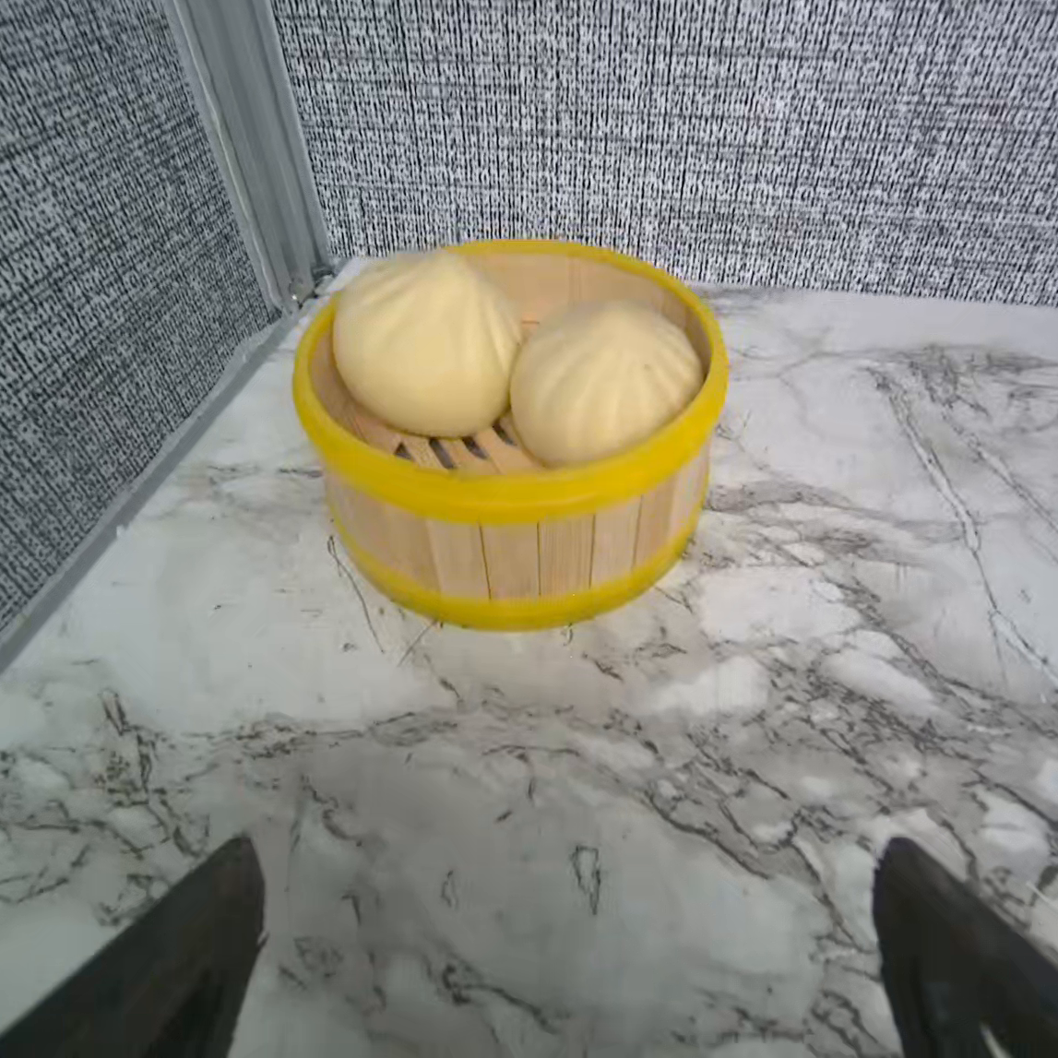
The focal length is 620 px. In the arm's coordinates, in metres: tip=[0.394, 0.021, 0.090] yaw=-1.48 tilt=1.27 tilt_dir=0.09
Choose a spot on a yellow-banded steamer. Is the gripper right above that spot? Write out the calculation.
Yellow-banded steamer: at (514, 544)
Spot straight below the gripper: (558, 1004)
Gap right in the image ≈ -0.014 m
Gap up in the image ≈ 0.103 m
Image right, in the arm's axes = (cos(yaw), sin(yaw)) = (cos(-1.48), sin(-1.48)) = (0.091, -0.996)
Image up, in the arm's axes = (-sin(yaw), cos(yaw)) = (0.996, 0.091)
Move = gap right × image right + gap up × image up = -0.014 × (0.091, -0.996) + 0.103 × (0.996, 0.091) = (0.101, 0.023) m
New position = tip + move = (0.394, 0.021) + (0.101, 0.023) = (0.495, 0.044) m
Distance to move = √(0.101² + 0.023²) = 0.104 m
Lined up (within 0.02 m)? 0.104 ≥ 0.02, so no
